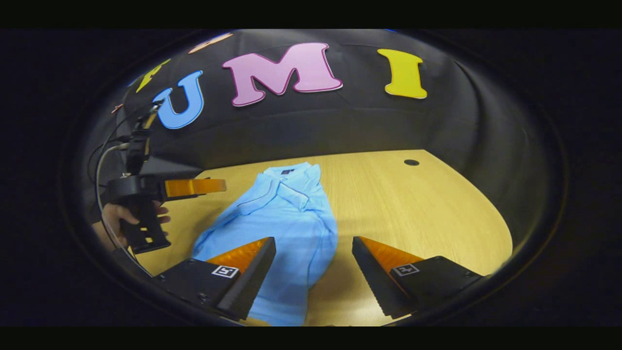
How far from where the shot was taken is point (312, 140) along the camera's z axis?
1.808ft

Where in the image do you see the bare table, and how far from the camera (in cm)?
(413, 218), 24.3 cm

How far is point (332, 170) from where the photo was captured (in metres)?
0.47

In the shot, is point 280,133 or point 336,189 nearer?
point 336,189

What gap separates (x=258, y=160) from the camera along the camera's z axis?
630 mm

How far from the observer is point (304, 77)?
1.097 feet

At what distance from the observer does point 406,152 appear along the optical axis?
530 mm

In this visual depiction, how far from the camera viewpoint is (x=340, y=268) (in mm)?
193

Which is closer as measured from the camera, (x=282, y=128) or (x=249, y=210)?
(x=249, y=210)

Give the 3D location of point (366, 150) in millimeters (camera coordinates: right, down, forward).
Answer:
(229, -170, 571)

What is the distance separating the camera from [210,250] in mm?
237

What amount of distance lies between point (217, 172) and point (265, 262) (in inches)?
27.93

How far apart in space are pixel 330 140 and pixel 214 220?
1.688ft

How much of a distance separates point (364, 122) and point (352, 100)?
112 mm

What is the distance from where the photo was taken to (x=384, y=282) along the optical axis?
0.201 feet

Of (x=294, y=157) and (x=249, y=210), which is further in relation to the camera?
(x=294, y=157)

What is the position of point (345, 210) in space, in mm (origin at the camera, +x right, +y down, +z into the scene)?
(73, 58, 312)

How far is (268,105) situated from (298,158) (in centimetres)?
28.5
